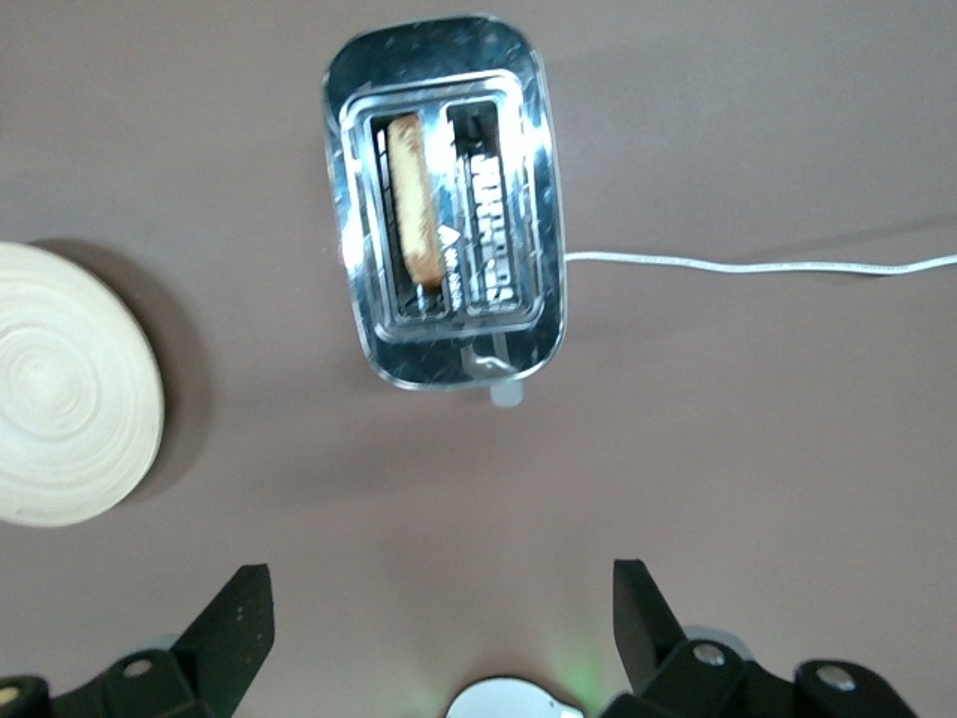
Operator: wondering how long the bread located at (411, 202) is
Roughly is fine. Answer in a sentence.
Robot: From one end to the other, the bread located at (411, 202) is roughly 117 millimeters.
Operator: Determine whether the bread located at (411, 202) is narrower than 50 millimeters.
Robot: yep
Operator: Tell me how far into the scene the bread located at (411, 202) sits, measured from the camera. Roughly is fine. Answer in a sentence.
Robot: In camera coordinates, the bread located at (411, 202) has a depth of 399 millimeters.
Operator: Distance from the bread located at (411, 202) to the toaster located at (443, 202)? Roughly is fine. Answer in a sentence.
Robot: The 3D distance between the toaster located at (443, 202) and the bread located at (411, 202) comes to 22 millimeters.
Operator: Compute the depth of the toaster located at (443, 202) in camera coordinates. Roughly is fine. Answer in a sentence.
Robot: The distance from the camera to the toaster located at (443, 202) is 399 millimeters.
